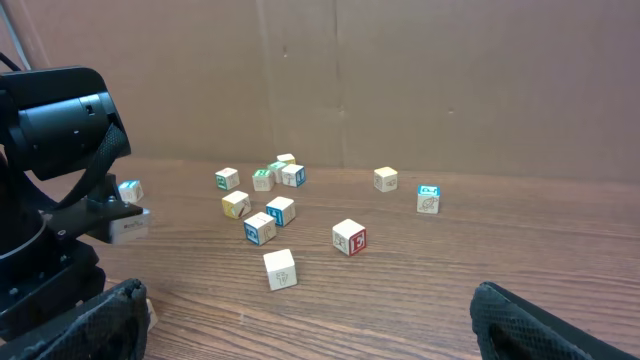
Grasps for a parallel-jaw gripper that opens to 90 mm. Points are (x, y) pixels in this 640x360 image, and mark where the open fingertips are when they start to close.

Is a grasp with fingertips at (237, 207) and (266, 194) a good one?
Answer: No

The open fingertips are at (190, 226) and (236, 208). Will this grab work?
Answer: No

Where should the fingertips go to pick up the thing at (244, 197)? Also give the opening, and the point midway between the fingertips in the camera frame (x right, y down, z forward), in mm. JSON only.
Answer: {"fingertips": [[220, 217], [255, 203]], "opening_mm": 60, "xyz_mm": [-125, 50, 515]}

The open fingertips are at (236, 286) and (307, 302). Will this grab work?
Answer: No

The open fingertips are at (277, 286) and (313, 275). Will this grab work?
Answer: No

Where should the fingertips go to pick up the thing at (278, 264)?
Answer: [[258, 281], [303, 269]]

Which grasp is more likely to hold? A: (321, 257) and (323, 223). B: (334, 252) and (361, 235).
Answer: B

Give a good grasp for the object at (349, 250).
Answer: [[321, 253], [376, 235]]

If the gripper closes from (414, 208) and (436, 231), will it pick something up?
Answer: No

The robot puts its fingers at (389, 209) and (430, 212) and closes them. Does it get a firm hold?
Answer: No

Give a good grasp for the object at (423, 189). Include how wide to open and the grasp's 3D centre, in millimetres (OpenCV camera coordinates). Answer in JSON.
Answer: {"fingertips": [[412, 202], [443, 207]], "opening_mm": 45, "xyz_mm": [165, 39, 484]}

